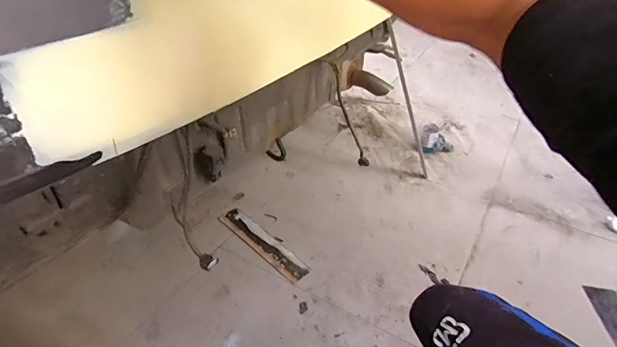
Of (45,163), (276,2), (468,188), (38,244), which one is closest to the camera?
(45,163)

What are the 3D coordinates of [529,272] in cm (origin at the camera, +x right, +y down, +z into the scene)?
(56.3, 25.3, 104.2)

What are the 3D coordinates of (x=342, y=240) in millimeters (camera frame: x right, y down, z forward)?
(95, 185, 1123)

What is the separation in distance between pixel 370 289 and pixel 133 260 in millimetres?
618

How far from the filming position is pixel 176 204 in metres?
0.647

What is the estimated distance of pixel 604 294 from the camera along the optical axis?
962 millimetres

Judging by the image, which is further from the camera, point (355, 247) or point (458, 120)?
point (458, 120)

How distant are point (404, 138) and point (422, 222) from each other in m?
0.442

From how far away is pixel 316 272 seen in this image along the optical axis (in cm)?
102.9

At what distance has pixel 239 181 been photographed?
132.9 centimetres

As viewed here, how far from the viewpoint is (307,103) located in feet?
3.010

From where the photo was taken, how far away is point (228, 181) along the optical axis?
1327 millimetres

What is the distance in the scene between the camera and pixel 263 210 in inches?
47.60

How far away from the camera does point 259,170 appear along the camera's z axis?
1379 millimetres

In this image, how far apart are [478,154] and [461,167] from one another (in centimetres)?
13.3

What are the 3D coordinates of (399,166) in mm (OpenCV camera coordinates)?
(315, -25, 1399)

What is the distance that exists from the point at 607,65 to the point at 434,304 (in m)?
0.471

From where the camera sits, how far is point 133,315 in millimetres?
929

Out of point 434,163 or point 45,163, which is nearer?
point 45,163

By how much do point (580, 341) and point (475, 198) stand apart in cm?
49.1

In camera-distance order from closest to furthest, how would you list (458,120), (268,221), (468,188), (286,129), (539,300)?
1. (286,129)
2. (539,300)
3. (268,221)
4. (468,188)
5. (458,120)

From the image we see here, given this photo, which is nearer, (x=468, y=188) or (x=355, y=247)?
(x=355, y=247)
